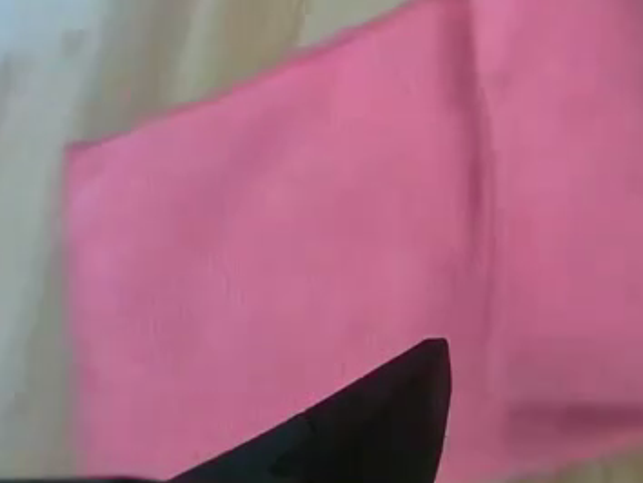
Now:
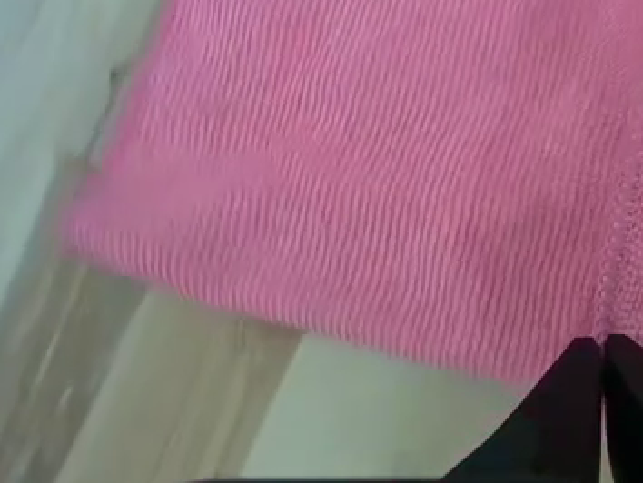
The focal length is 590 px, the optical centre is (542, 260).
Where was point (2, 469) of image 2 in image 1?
out of view
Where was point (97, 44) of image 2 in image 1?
[32, 385]
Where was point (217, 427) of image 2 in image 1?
out of view
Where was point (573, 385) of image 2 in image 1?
on the gripper
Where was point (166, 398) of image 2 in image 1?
out of view
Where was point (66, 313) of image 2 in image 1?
out of view
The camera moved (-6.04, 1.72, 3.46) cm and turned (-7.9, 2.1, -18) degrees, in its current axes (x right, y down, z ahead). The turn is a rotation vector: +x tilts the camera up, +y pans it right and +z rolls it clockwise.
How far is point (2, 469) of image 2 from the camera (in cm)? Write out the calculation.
Match in image 1: out of view, so can't triangulate
Depth by eye ≈ 14.5 cm
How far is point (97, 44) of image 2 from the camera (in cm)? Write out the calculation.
Match in image 1: (32, 385)
Lens distortion: too large to triangulate
Depth by eye ≈ 15.5 cm
